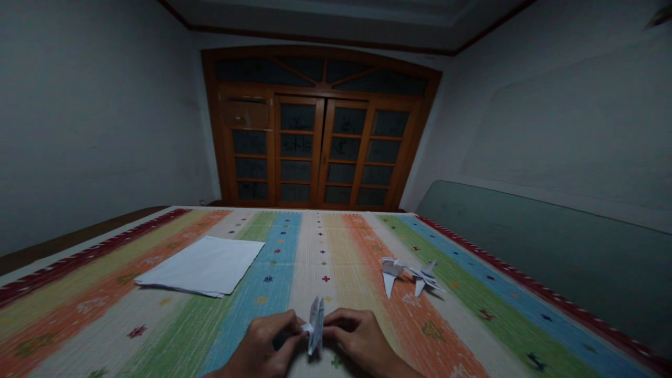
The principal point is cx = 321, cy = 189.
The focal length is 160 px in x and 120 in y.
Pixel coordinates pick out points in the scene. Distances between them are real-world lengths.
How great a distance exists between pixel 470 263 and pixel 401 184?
201.9cm

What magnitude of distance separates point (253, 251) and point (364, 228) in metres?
0.466

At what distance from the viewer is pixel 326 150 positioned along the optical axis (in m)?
2.150

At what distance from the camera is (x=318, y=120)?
6.457 feet

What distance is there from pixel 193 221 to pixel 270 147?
5.490 ft

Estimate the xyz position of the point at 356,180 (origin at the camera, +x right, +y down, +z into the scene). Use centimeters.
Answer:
(48.4, -16.8, 226.7)

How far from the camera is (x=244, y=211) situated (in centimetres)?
84.5

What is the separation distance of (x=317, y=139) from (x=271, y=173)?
0.879 metres

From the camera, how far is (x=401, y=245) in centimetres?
61.8

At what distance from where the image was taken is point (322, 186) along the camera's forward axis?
236.4 cm

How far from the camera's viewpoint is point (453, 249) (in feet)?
2.060

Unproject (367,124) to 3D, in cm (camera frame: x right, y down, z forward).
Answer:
(55.1, -105.2, 198.3)

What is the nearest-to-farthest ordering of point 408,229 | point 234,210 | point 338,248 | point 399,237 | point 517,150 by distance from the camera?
point 338,248 < point 399,237 < point 408,229 < point 234,210 < point 517,150

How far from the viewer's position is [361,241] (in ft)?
2.062

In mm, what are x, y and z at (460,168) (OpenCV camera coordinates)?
(1382, -290, 1621)

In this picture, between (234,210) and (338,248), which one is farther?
(234,210)

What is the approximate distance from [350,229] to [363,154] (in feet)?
5.668

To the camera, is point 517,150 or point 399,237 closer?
point 399,237

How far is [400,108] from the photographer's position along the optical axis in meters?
1.959

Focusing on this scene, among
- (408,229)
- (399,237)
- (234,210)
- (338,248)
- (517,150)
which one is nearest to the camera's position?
(338,248)

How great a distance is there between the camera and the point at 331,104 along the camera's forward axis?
189.0 centimetres

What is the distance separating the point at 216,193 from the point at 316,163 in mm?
1625
